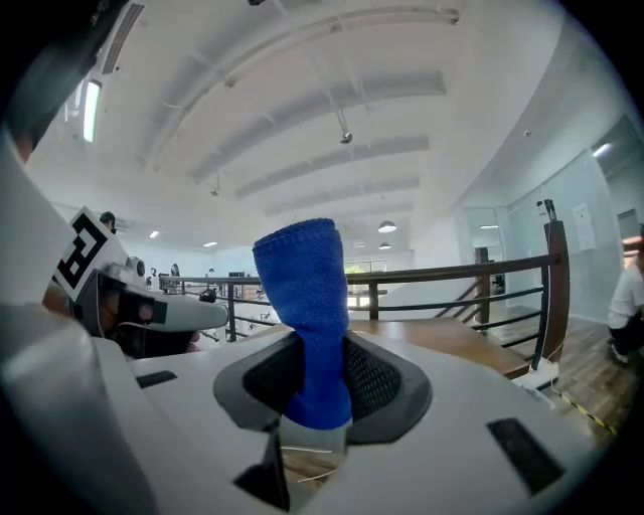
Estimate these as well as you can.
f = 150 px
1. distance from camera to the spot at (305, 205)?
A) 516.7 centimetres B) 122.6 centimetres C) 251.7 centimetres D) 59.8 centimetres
A) 516.7 centimetres
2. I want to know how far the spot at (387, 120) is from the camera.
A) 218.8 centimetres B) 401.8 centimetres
A) 218.8 centimetres
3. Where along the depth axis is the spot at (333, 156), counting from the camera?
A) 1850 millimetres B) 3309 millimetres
B) 3309 millimetres
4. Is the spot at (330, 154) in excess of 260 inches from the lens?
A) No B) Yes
A) No
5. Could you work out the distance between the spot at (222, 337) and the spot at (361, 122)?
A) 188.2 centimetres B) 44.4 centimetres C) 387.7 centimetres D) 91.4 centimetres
C) 387.7 centimetres
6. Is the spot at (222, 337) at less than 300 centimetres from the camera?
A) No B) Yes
B) Yes
